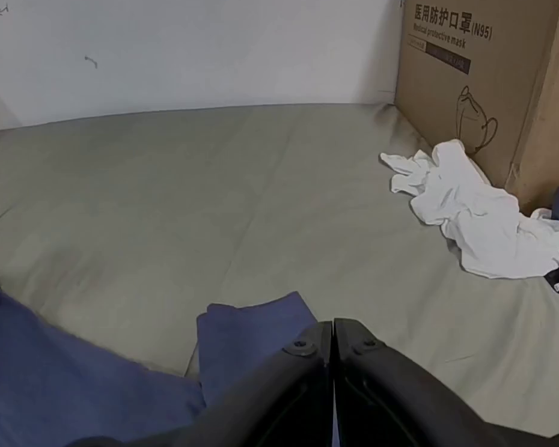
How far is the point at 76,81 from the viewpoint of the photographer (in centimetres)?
89.2

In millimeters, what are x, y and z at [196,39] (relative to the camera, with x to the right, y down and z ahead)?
(-245, -493, 837)

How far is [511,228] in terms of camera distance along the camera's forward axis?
1.311 feet

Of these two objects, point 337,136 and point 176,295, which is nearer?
point 176,295

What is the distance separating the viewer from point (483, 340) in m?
0.317

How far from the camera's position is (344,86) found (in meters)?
0.926

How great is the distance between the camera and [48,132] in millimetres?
860

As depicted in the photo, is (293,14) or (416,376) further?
(293,14)

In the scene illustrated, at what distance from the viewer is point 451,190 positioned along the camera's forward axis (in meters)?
0.482

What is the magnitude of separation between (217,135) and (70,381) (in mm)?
599

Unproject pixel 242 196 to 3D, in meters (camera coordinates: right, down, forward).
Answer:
(-0.062, -0.044, 0.565)

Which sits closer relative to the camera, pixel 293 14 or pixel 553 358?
pixel 553 358

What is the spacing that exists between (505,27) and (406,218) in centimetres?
34.7

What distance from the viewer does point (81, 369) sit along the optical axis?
315mm

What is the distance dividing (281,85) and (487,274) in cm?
76.0

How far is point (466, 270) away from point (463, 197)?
12.5 centimetres

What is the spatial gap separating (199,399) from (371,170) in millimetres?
489

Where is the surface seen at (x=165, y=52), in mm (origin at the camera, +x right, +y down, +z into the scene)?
(-338, -463, 855)

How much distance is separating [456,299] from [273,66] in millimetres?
780

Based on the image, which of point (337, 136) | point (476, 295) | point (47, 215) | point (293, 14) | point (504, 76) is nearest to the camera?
point (476, 295)

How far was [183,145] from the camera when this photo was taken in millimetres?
734

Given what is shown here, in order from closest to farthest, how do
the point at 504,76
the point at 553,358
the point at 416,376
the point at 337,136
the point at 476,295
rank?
1. the point at 416,376
2. the point at 553,358
3. the point at 476,295
4. the point at 504,76
5. the point at 337,136

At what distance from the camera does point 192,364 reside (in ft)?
1.079
